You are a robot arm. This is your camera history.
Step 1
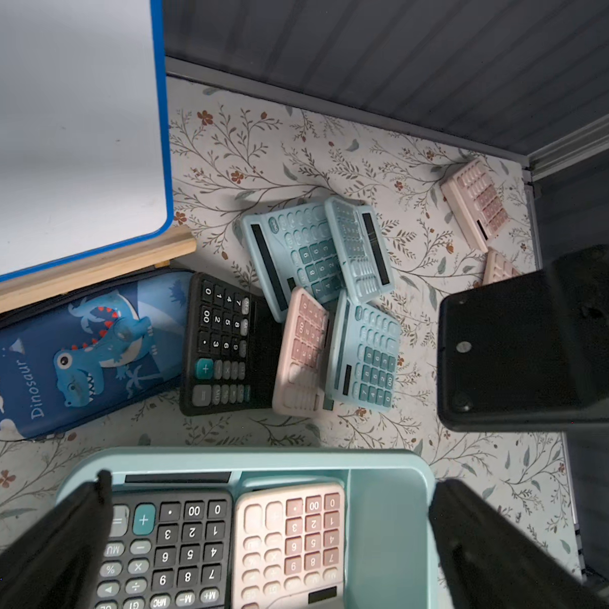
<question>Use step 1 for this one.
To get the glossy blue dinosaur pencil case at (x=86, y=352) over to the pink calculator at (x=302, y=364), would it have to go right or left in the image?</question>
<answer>Right</answer>
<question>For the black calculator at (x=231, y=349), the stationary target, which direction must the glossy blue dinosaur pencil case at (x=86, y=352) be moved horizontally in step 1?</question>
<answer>Right</answer>
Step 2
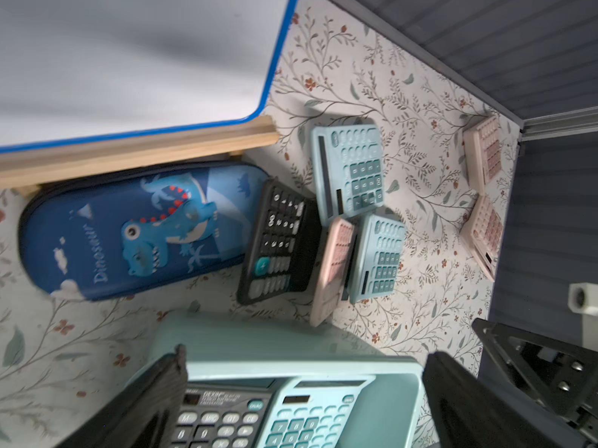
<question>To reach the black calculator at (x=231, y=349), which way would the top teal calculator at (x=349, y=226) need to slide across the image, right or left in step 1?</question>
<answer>Left</answer>
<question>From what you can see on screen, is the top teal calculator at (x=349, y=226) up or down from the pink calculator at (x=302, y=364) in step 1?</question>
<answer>Up</answer>
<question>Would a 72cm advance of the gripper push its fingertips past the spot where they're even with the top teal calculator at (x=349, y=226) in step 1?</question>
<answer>Yep</answer>
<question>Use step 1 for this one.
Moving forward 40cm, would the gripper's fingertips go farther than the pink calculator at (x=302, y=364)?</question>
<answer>Yep</answer>
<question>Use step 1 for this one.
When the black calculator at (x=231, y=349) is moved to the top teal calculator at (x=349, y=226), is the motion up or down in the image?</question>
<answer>Up</answer>
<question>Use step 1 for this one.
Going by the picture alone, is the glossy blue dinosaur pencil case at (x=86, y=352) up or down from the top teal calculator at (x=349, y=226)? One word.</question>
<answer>Down</answer>
